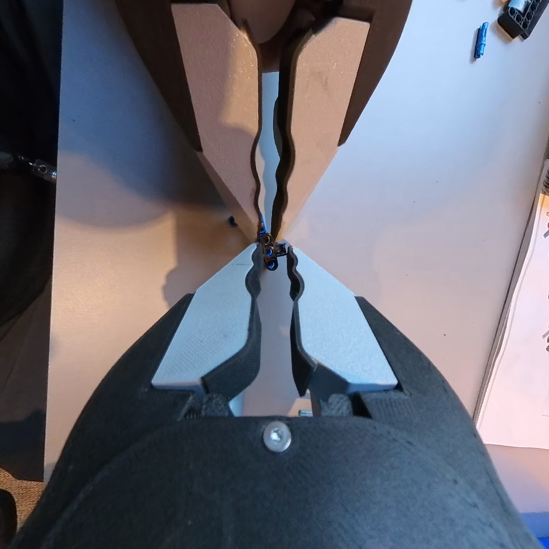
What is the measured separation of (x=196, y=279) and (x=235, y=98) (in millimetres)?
107

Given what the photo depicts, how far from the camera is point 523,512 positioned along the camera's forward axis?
0.833 feet

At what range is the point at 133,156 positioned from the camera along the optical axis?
0.477 feet

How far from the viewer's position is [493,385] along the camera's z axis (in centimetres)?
22.4

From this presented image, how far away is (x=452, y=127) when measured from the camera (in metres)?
0.192

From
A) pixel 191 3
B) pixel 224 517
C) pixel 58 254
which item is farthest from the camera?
pixel 58 254

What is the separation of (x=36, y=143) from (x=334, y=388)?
0.856 ft

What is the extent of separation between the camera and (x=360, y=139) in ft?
0.578

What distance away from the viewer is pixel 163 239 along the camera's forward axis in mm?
154

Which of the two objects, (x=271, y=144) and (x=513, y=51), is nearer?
(x=271, y=144)

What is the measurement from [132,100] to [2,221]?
123 millimetres

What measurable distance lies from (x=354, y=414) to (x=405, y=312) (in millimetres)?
163

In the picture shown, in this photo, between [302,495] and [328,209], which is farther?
[328,209]

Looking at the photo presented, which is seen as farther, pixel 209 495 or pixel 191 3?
pixel 191 3

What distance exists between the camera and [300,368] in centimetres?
7.4

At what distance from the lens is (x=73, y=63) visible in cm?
13.4

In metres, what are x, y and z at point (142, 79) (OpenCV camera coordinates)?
(-0.079, -0.117, 0.142)

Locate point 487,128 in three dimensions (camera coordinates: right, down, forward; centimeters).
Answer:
(18.0, -12.3, 19.9)

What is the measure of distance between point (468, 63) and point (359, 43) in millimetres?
187

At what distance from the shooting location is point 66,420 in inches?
5.93

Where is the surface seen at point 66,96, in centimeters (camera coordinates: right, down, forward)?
(-11.7, -10.1, 13.5)

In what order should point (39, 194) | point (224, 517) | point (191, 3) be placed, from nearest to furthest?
1. point (224, 517)
2. point (191, 3)
3. point (39, 194)

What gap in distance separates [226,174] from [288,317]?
0.358 ft
